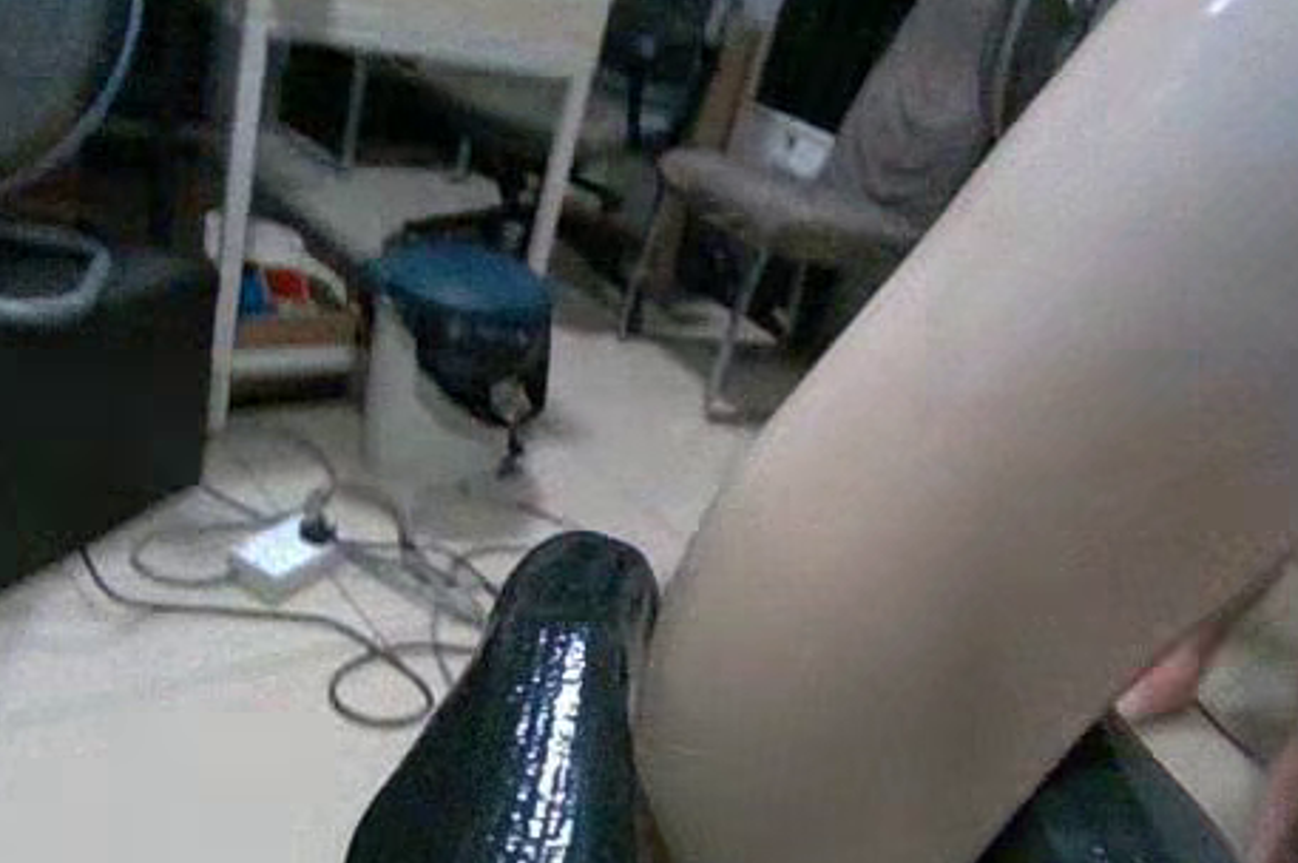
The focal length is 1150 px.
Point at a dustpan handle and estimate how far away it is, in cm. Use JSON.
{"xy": [1083, 344], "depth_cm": 5.6}
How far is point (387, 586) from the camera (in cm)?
123.3
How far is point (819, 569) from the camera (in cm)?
6.1
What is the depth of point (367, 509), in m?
1.342
